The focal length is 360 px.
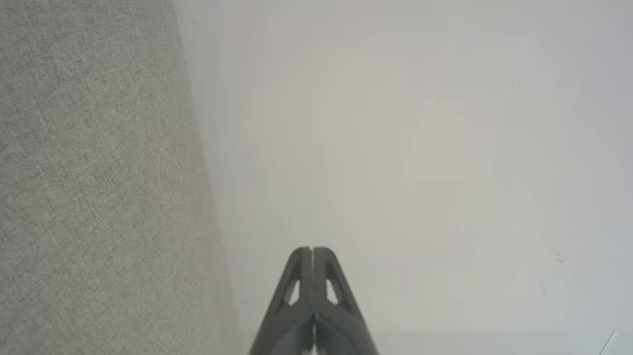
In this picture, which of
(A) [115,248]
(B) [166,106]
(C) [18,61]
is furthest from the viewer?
(B) [166,106]

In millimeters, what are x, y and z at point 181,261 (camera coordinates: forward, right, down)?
(313, -121, 75)

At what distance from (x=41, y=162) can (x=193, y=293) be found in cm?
21.0

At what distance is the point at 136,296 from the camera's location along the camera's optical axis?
238 millimetres

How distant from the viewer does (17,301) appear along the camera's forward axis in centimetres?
14.9

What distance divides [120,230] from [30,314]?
0.075m

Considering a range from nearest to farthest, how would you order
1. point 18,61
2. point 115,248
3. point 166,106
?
point 18,61 → point 115,248 → point 166,106

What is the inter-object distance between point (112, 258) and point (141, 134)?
9.1cm

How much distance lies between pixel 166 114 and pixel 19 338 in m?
0.197

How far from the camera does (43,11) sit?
0.173 meters

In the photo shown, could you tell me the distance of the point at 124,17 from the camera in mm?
245

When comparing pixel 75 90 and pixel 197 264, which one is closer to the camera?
pixel 75 90

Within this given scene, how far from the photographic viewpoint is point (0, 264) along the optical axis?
142mm

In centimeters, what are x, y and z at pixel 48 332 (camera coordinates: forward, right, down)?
(16.5, -13.0, 7.6)

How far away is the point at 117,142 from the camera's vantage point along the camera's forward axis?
0.227m

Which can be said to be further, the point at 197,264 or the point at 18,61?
the point at 197,264

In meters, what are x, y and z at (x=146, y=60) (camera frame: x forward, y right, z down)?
(0.272, -0.129, -0.089)

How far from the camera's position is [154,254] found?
0.871 feet

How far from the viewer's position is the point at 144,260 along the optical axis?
0.822 ft

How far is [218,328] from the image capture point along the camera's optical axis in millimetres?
411

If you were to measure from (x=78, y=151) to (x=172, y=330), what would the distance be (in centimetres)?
17.5

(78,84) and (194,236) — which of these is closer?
(78,84)
